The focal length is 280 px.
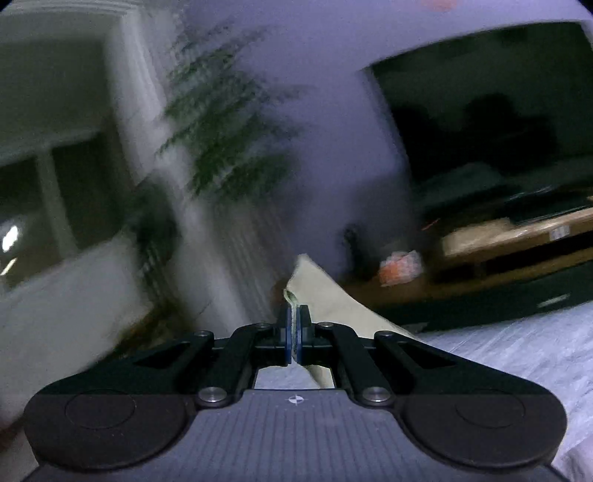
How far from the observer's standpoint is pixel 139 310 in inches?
57.29

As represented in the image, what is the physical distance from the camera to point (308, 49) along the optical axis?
1117 millimetres

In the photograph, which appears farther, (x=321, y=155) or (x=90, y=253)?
(x=90, y=253)

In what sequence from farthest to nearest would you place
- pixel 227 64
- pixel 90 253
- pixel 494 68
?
pixel 90 253 → pixel 227 64 → pixel 494 68

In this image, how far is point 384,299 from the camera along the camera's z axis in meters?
0.98

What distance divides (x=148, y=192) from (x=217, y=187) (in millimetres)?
362

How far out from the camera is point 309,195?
1424 mm

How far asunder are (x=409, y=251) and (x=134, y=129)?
1.63 metres

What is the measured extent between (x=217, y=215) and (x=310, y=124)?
0.64m

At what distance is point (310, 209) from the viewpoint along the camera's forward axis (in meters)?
1.45

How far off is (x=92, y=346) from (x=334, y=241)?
89.66 inches

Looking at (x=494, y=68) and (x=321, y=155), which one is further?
(x=321, y=155)

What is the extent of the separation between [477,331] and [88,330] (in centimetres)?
271.7

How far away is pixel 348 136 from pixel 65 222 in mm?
2517

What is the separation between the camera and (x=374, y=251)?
136.9 cm

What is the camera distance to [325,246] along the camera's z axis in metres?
1.47

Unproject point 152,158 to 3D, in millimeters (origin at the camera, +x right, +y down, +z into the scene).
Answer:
(-750, -482, 1236)

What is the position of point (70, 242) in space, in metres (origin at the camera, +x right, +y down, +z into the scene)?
(-2.081, -0.088, 1.911)

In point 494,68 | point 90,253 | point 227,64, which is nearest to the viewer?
point 494,68

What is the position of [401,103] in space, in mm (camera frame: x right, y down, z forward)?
(373, -533, 840)

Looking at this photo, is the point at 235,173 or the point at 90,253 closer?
the point at 235,173

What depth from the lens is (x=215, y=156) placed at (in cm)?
112.3

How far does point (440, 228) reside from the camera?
0.94m
